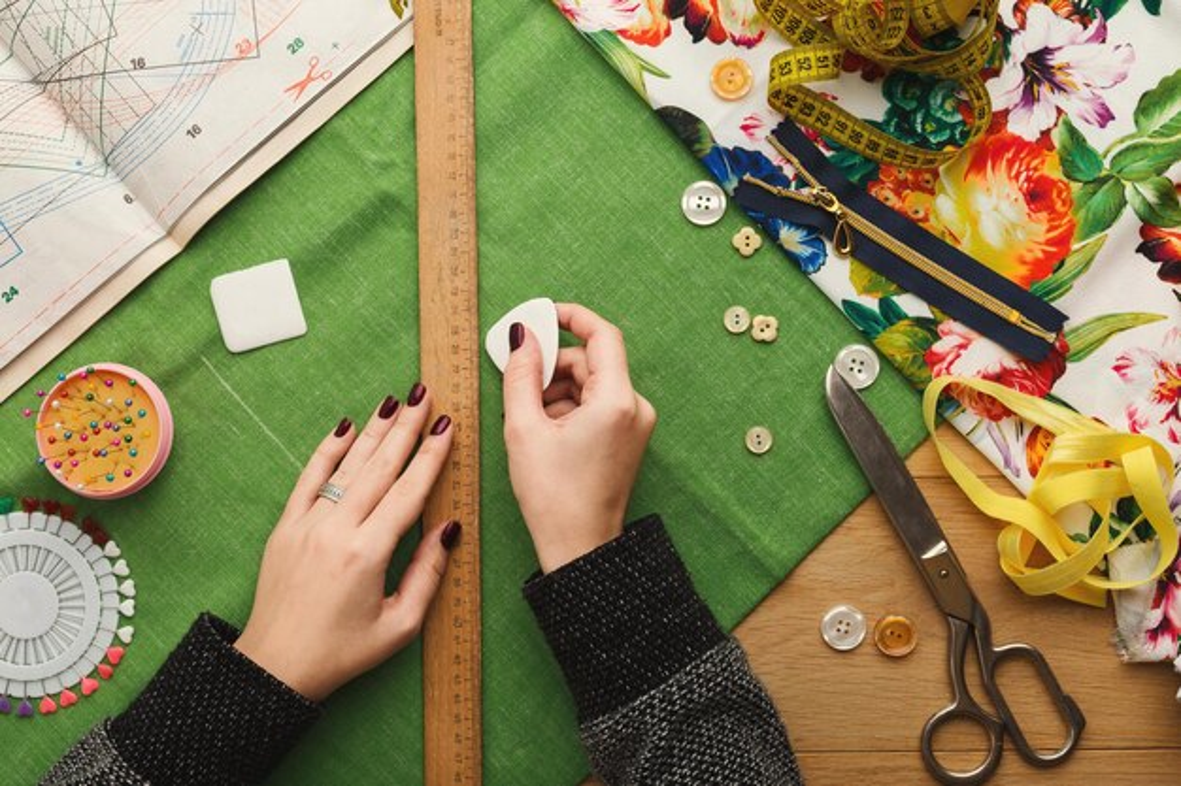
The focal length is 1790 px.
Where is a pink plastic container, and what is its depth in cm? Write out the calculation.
Position in the image: (104, 430)
Edges: (42, 460), (166, 400)
Apparent size = √((166 − 42)² + (460 − 400)²) = 138 px
Real size ≈ 8.0 cm
Distance = focal length × real size ÷ apparent size = 1790 × 8.0 ÷ 138 = 103.8 cm
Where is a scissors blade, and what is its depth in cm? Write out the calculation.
Position in the image: (900, 498)
Edges: (829, 368), (970, 619)
Apparent size = √((970 − 829)² + (619 − 368)²) = 288 px
Real size ≈ 16.6 cm
Distance = focal length × real size ÷ apparent size = 1790 × 16.6 ÷ 288 = 103.2 cm
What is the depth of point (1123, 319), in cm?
103.2
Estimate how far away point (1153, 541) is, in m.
1.024
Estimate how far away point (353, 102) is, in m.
1.053
